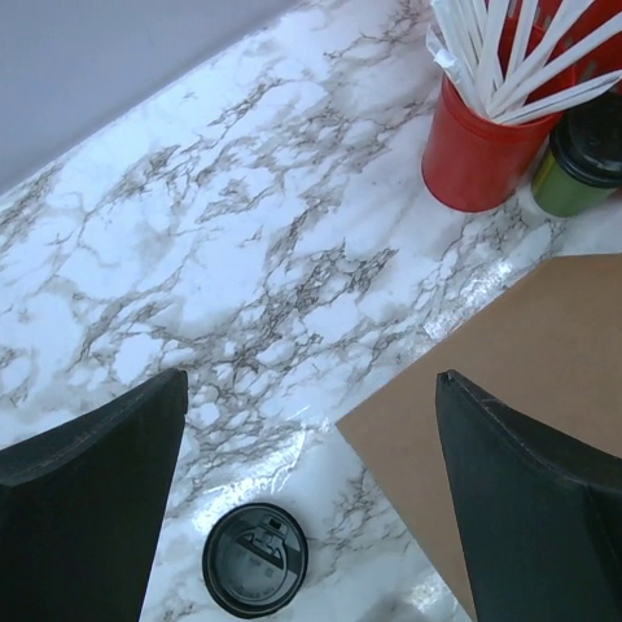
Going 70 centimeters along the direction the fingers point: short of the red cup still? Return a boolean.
False
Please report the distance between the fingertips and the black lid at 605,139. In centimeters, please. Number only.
41.2
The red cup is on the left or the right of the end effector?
right
